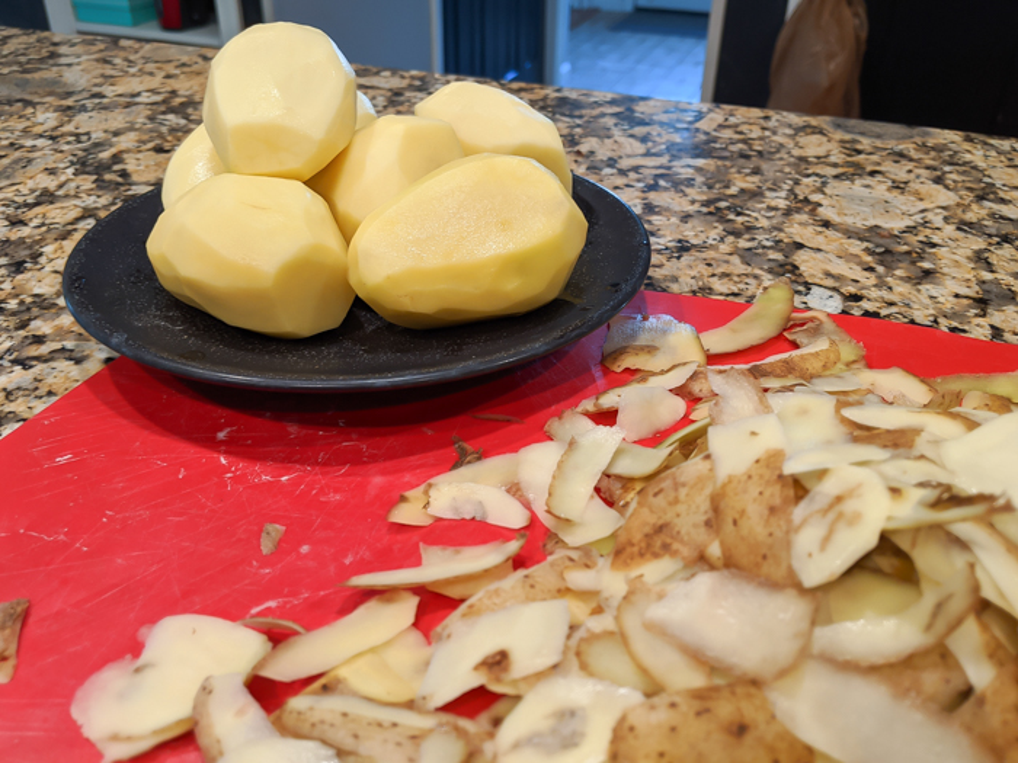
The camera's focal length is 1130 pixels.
what is distance between the black plate at pixel (x=361, y=339) and the pile of peeled potato at pixel (x=361, y=198)
Round it. Write numbers in words.

five centimetres

in the picture how much farther away the peeled potato at pixel (x=469, y=244) is than the brown potato skin at pixel (x=706, y=730)
Round it. Write numbers in words.

ten centimetres

What depth would a depth sensor at the camera report for the black plate at pixel (x=361, y=339)? Round it. Write numbers in words.

forty centimetres

The pile of peeled potato at pixel (x=361, y=198) is how far from the camera? Round it. Write numbers in words.

forty-two centimetres

is the camera less than 70 centimetres away from the point at (x=236, y=656)

yep

